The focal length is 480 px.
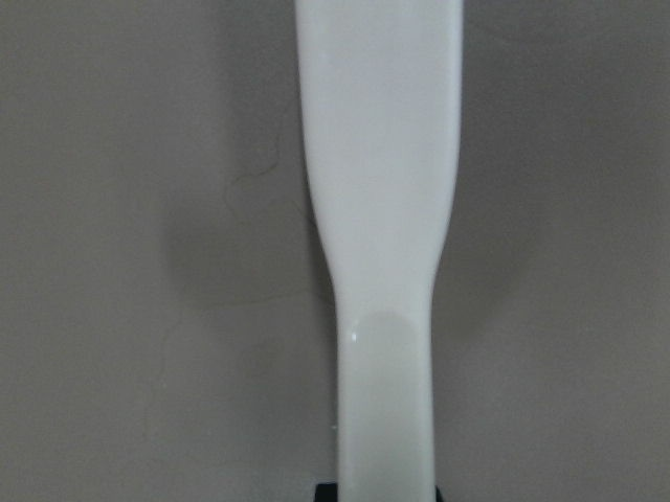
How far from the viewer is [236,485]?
20.6cm

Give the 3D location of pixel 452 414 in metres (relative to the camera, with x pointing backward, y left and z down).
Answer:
(-0.195, -0.047, 0.067)

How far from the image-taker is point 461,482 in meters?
0.20

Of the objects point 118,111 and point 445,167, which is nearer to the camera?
point 445,167

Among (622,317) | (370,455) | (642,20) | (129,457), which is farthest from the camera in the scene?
(129,457)

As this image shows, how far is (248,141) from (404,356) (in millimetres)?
95

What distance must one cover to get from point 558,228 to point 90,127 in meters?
0.18

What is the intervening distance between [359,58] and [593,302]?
0.414 ft

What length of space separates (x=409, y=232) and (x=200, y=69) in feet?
0.32

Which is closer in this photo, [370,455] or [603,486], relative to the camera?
[370,455]

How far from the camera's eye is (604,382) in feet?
0.62

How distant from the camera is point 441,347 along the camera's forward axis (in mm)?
190

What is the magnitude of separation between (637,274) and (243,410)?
0.16 meters

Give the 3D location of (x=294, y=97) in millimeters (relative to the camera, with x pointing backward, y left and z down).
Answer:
(-173, 15, -54)

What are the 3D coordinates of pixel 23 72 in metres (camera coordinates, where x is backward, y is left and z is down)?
(-0.176, 0.114, -0.065)

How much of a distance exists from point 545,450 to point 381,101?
15.5 cm

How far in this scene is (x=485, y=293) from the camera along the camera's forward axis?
0.18 m

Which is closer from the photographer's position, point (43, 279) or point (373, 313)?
point (373, 313)

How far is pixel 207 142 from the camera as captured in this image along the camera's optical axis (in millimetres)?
178

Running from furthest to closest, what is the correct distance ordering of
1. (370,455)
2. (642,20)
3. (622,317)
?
(622,317) > (642,20) > (370,455)

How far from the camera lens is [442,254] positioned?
0.18m

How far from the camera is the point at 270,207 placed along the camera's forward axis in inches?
7.15

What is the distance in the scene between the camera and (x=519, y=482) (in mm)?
200
